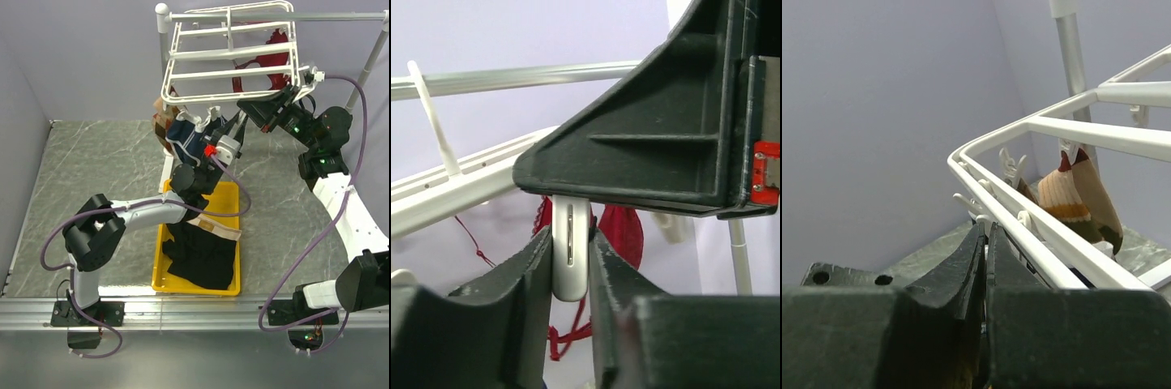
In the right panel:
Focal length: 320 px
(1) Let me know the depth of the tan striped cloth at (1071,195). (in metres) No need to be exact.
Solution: 0.35 metres
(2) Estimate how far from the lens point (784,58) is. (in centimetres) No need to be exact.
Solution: 67 centimetres
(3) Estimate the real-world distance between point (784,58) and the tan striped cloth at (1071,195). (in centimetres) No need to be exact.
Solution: 66 centimetres
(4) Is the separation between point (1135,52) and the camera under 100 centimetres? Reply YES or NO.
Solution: YES
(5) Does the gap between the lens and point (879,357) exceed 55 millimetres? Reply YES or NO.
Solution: NO
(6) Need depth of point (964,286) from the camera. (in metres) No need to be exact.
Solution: 0.08 metres
